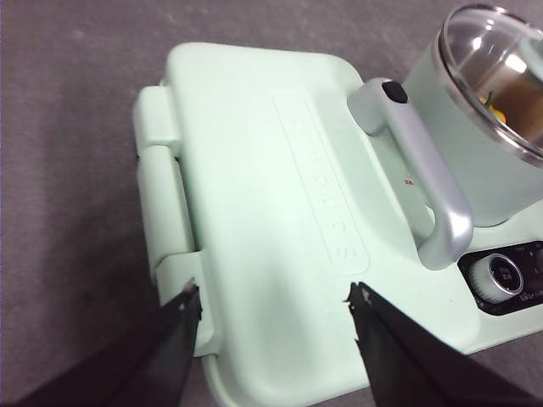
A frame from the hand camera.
Before grasping the lid at (502, 95), what lateral and vertical alignment move is needed in cm? A rough figure will do.

Right: 19 centimetres and up: 4 centimetres.

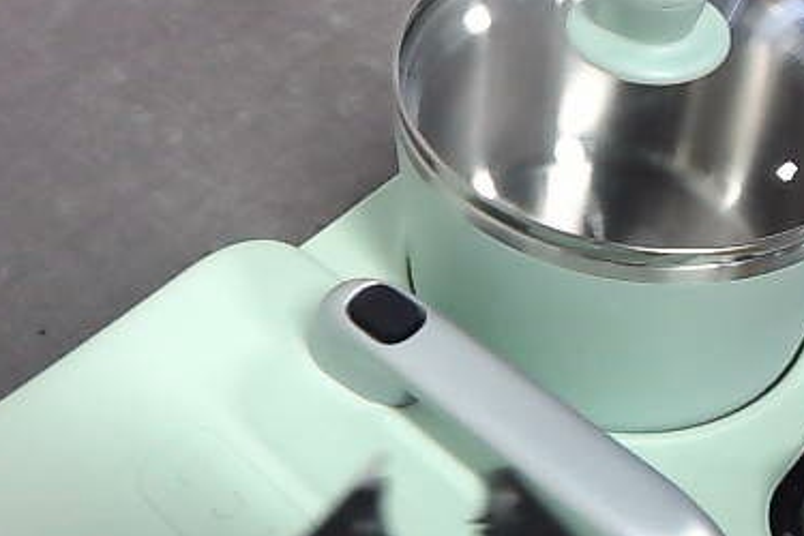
Before grasping the lid knob at (652, 31), what lateral and vertical alignment move is needed in cm? A rough figure will do.

Right: 6 centimetres and up: 4 centimetres.

